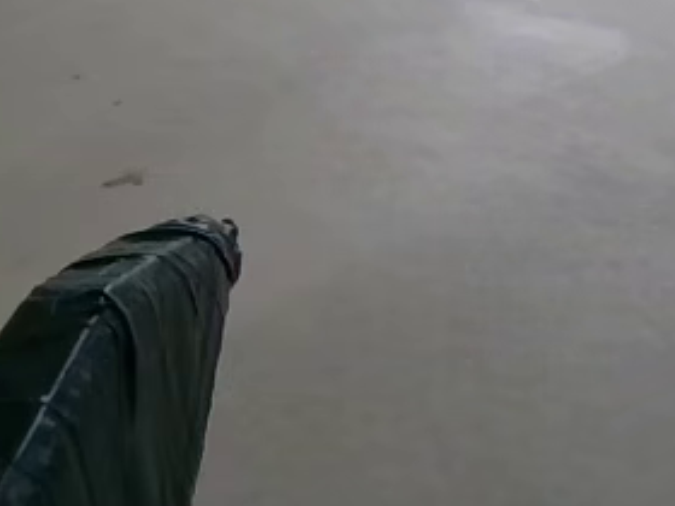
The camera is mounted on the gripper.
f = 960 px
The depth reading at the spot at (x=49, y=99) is twenty-four centimetres.
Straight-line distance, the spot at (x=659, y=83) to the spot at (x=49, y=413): nineteen centimetres.
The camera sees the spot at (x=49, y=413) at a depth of seven centimetres.
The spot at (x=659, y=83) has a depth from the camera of twenty-two centimetres.
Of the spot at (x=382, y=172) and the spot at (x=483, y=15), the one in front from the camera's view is the spot at (x=382, y=172).
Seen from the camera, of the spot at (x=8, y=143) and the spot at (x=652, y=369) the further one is the spot at (x=8, y=143).
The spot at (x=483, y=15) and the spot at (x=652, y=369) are thirteen centimetres apart.
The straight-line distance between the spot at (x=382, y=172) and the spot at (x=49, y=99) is nine centimetres.
